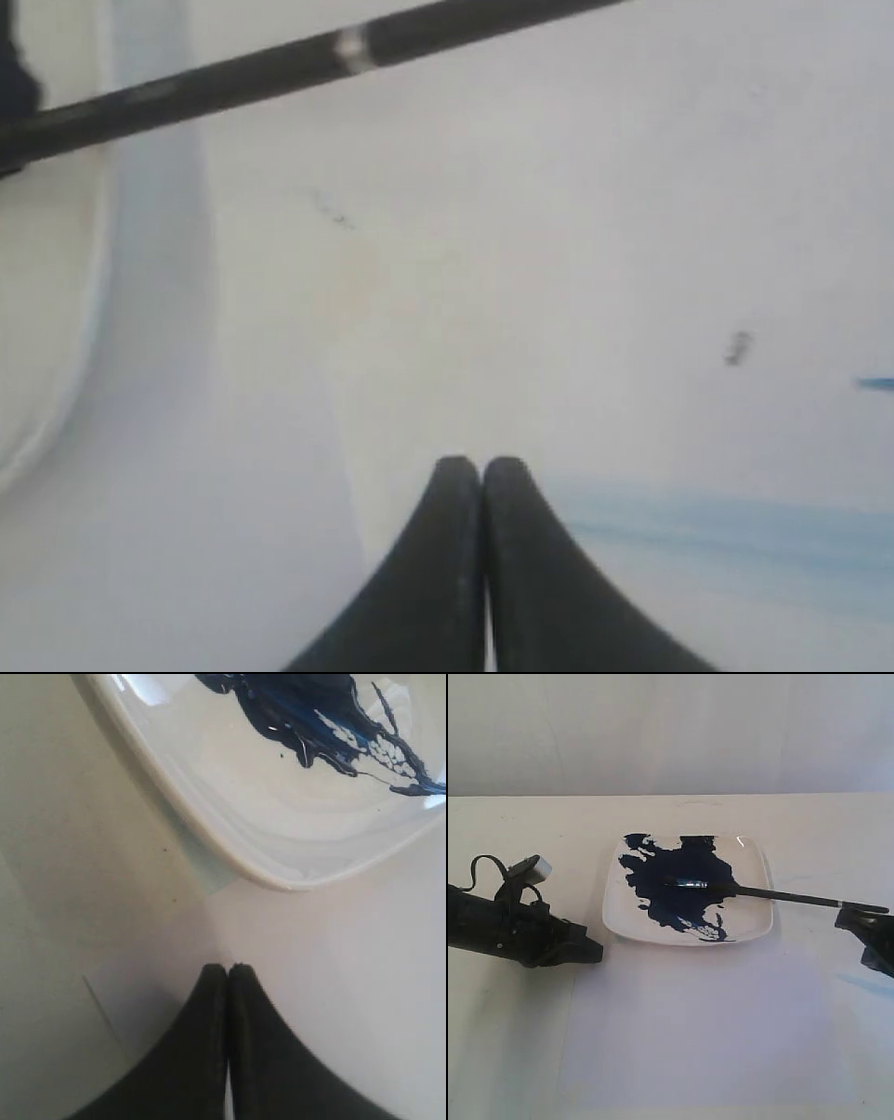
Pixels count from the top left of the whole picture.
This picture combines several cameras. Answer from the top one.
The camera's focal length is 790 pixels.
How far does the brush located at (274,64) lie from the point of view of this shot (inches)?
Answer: 6.4 inches.
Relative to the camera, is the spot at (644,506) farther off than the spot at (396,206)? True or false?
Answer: false
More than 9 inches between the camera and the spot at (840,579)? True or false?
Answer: false
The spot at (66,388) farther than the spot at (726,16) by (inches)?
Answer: Roughly 1.8 inches farther from the camera.
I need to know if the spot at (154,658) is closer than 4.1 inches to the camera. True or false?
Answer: false
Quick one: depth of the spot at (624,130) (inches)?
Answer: 6.6 inches, roughly.
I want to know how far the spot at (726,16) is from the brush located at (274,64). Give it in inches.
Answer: They're about 3.7 inches apart.
